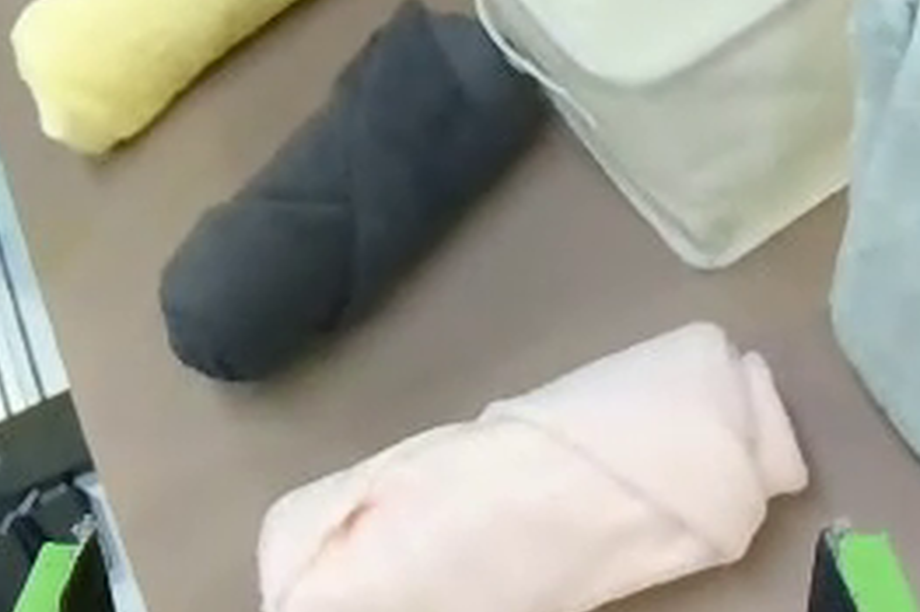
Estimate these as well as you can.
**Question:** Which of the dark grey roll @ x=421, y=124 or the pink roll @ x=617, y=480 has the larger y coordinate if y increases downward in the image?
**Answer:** The pink roll

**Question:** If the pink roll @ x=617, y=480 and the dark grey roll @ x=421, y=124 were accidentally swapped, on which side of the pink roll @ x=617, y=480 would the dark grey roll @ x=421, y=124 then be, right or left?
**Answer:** Right

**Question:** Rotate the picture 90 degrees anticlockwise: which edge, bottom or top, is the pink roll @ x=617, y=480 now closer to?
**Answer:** Top

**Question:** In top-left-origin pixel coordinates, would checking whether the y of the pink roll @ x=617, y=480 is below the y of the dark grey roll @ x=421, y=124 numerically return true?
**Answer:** No

